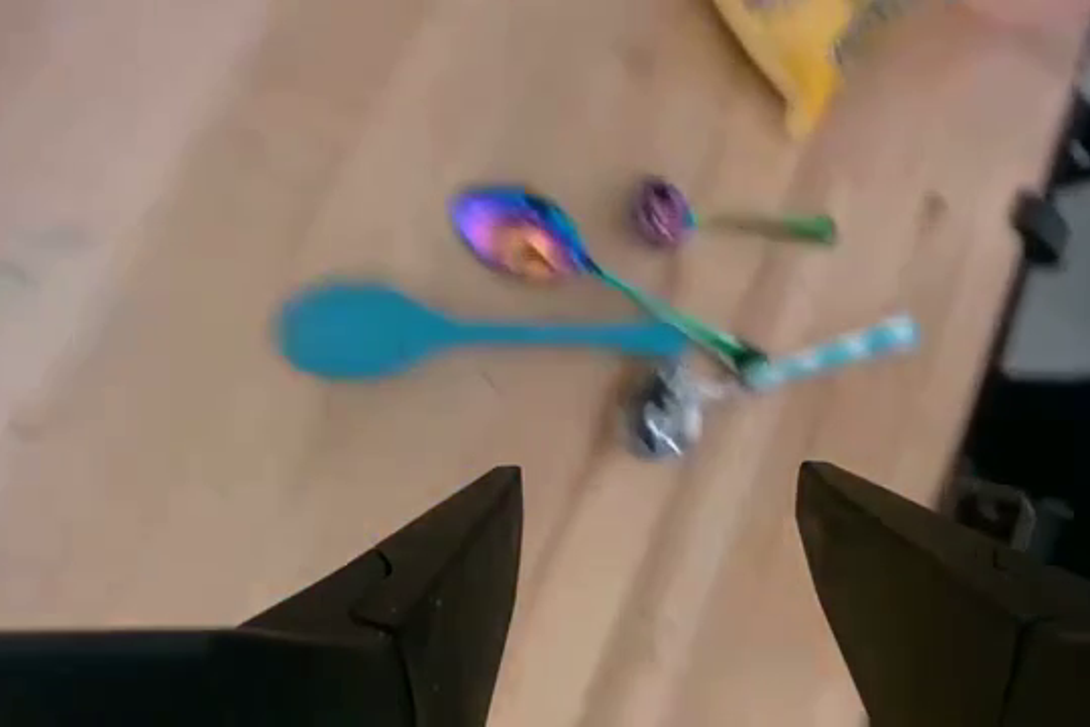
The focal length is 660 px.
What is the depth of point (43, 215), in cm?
20.8
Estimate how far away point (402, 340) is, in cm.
24.4
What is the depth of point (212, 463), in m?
0.230
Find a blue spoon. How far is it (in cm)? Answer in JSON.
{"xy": [358, 332], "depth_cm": 24.1}
